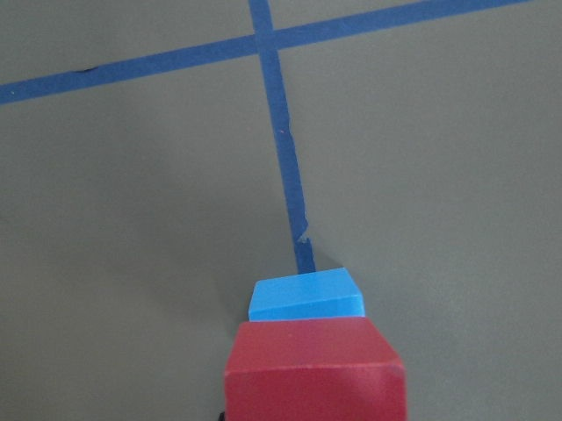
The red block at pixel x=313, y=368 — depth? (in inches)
4.5
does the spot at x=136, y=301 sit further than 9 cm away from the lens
Yes.
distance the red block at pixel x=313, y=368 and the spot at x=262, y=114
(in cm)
14.0
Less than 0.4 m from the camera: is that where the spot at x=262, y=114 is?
Yes.
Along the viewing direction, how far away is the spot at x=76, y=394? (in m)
0.231
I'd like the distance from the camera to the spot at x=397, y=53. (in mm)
212
